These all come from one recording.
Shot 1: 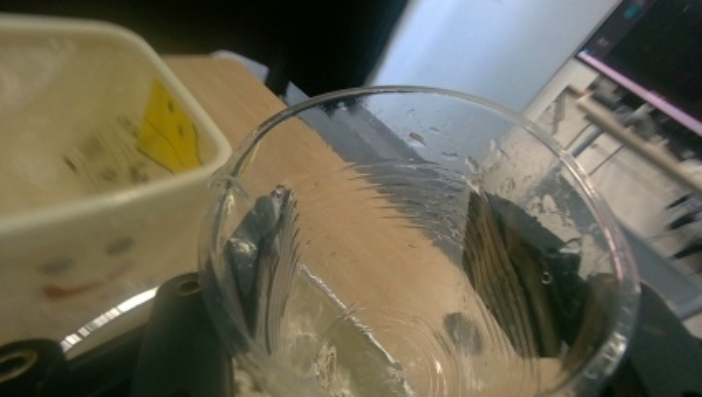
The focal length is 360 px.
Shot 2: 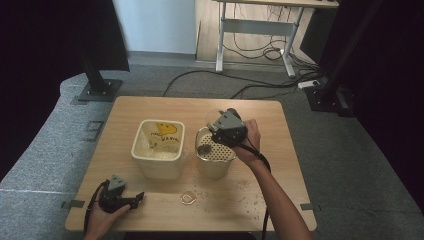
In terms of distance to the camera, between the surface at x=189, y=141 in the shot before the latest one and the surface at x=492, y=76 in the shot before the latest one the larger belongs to the surface at x=492, y=76 in the shot before the latest one.
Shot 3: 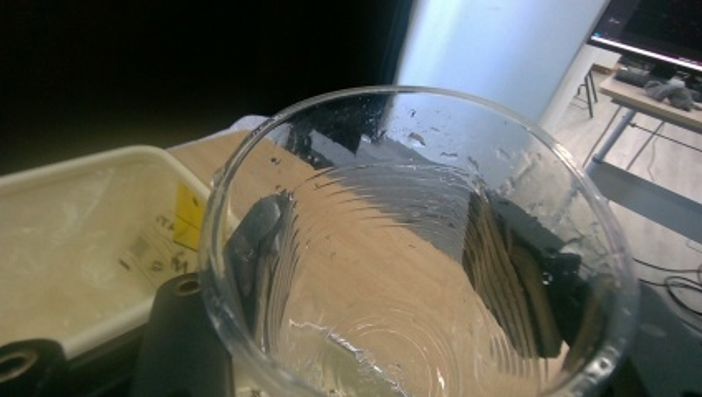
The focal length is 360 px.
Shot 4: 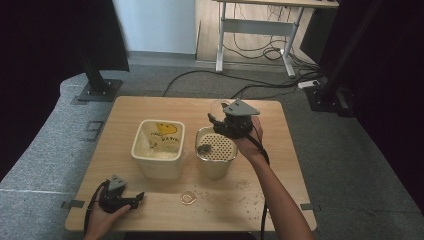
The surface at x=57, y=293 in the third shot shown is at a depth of 28.5 centimetres.
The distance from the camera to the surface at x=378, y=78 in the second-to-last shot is 142.6 centimetres.
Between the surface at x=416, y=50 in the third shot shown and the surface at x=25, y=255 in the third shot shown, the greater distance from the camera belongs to the surface at x=416, y=50 in the third shot shown.
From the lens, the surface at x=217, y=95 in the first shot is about 51.8 centimetres away.
